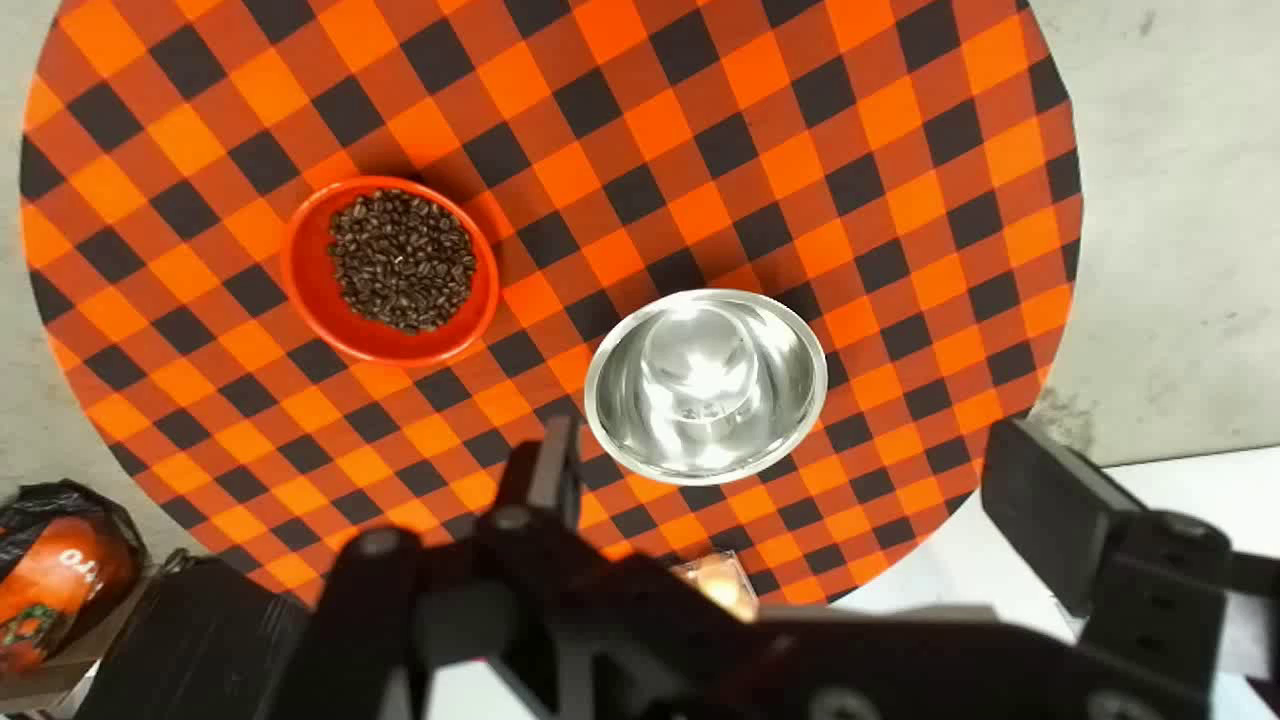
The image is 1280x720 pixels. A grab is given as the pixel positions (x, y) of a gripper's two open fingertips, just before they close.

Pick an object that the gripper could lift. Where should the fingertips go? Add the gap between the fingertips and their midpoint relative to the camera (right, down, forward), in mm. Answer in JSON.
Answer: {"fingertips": [[424, 319], [455, 363]], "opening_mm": 50, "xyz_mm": [-176, -17, 645]}

